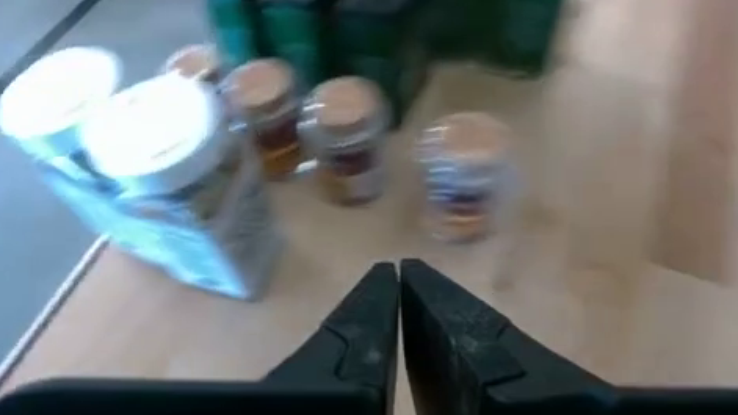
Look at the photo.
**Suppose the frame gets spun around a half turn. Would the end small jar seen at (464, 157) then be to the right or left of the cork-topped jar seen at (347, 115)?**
left

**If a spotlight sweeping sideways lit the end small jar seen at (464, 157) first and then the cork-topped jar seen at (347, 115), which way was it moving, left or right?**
left

